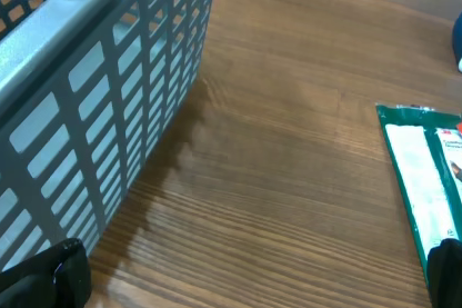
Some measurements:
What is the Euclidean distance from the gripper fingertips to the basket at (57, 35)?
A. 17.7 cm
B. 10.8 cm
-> B. 10.8 cm
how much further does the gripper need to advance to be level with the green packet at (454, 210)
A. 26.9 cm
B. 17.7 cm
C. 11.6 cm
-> A. 26.9 cm
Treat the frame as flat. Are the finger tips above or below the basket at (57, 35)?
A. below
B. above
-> A. below
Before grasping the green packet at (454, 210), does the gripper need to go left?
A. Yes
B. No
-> B. No
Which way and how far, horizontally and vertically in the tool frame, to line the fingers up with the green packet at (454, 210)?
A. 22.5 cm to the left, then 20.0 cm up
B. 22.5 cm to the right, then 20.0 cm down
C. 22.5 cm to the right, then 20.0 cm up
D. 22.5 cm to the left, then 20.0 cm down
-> B. 22.5 cm to the right, then 20.0 cm down
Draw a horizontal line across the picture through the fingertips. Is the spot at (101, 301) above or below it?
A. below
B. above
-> A. below
